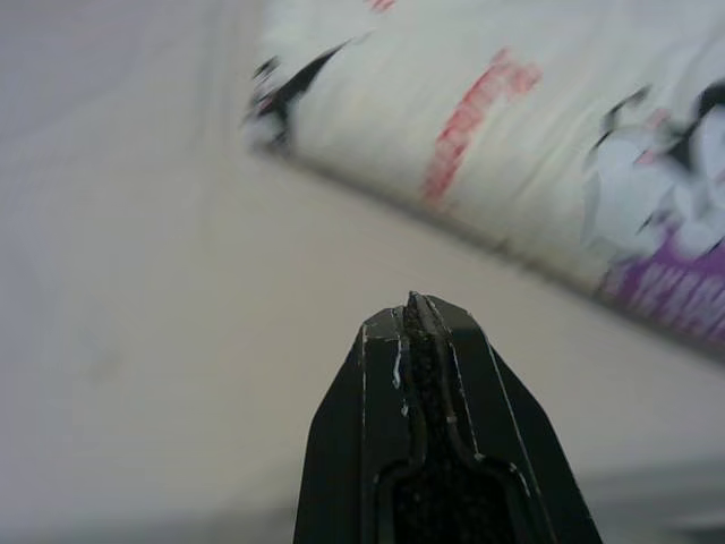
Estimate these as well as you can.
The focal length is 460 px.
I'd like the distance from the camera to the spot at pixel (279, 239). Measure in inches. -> Approx. 16.6in
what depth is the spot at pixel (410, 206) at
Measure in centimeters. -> Approx. 38.8cm
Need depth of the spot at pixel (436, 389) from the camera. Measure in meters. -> Approx. 0.069m
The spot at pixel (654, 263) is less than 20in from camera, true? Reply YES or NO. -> YES
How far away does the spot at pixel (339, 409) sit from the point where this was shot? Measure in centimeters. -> Approx. 6.9cm
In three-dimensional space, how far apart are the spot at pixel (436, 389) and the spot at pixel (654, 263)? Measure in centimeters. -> Approx. 28.4cm
